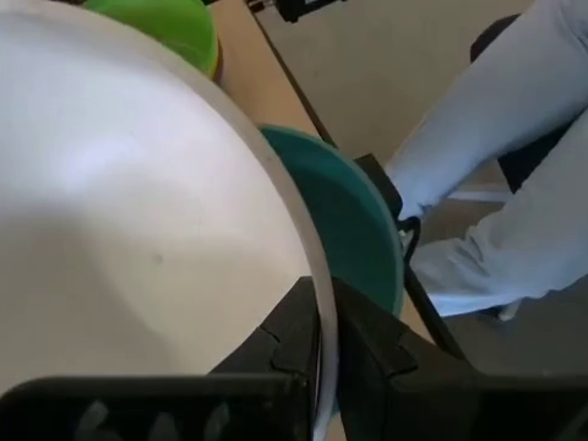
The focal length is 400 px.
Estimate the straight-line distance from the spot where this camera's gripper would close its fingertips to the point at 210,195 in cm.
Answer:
4.8

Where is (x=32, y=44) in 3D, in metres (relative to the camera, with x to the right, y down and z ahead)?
(-0.069, -0.047, 0.103)

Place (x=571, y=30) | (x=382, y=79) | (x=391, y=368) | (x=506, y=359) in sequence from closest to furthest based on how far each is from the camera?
(x=391, y=368)
(x=571, y=30)
(x=506, y=359)
(x=382, y=79)

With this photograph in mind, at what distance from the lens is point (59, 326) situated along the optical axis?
0.14 meters

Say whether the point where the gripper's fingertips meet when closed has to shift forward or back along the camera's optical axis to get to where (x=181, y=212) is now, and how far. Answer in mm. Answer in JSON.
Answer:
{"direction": "forward", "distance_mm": 25}

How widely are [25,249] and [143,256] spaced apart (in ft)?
0.14

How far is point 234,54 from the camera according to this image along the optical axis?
32.9cm

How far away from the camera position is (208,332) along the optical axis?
137mm

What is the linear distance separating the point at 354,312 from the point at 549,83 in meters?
0.65

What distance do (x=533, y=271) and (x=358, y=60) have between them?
90.2 cm

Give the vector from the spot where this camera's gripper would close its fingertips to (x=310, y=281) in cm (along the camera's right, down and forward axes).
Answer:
(-0.4, -0.5, -1.1)

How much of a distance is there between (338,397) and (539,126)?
662 mm

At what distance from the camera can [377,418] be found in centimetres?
6.3

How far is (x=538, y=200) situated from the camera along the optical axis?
0.61 meters

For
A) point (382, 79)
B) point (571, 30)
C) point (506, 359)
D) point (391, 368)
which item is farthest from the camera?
point (382, 79)

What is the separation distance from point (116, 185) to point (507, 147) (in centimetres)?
64.1

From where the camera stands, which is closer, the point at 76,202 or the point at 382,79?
the point at 76,202

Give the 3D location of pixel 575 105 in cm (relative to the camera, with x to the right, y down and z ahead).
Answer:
(41.3, -16.9, 58.9)

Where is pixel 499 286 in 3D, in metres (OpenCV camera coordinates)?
(0.344, 0.110, 0.669)

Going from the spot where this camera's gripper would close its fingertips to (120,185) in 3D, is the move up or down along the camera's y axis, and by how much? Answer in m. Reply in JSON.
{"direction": "up", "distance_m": 0.032}

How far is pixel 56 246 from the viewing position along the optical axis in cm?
14.4

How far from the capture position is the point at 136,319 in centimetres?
14.7

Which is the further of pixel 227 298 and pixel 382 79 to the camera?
pixel 382 79

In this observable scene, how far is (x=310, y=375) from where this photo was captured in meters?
0.06

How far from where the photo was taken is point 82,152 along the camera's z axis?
0.13 metres

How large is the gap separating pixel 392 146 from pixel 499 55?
0.54 m

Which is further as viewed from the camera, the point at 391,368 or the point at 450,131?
the point at 450,131
